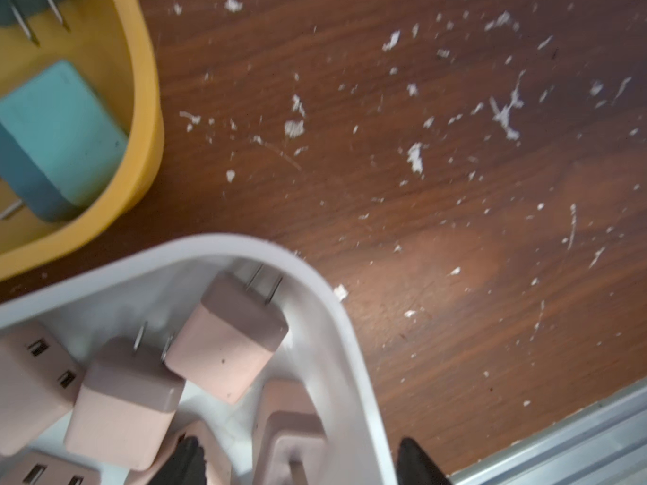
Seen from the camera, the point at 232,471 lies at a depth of 16.5 centimetres.
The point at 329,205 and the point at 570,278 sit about 16.7 centimetres from each other.
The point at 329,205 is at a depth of 17.1 centimetres.
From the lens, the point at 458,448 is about 21.2 centimetres away.
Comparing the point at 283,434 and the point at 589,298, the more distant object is the point at 589,298.
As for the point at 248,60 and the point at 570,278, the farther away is the point at 570,278.
